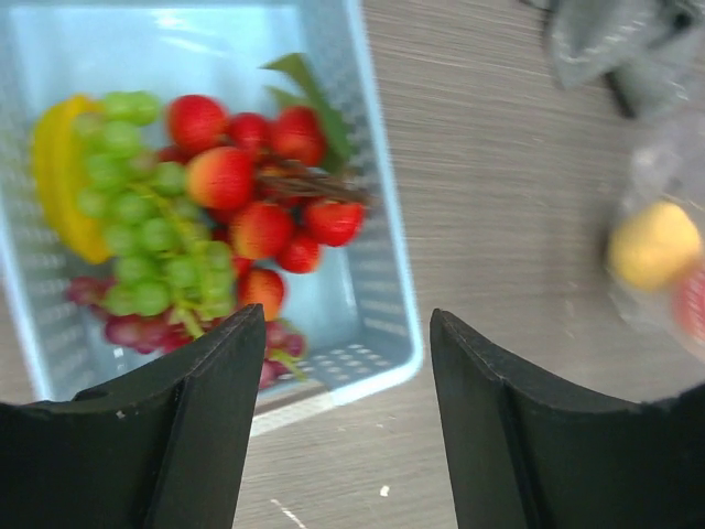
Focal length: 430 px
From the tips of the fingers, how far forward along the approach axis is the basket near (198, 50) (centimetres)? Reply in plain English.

Along where the gripper points, the separation between its tips and the basket near (198, 50) is 23.3cm.

